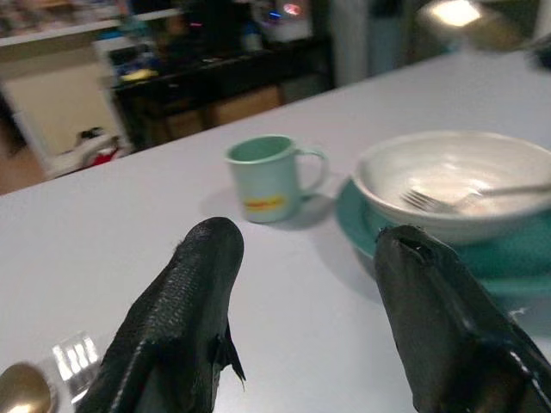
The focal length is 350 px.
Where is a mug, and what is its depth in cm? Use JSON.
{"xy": [271, 176], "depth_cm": 35.9}
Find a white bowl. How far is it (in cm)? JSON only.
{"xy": [456, 172], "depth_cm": 33.5}
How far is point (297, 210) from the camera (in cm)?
39.6
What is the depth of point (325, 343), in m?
0.249
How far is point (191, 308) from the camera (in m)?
0.063
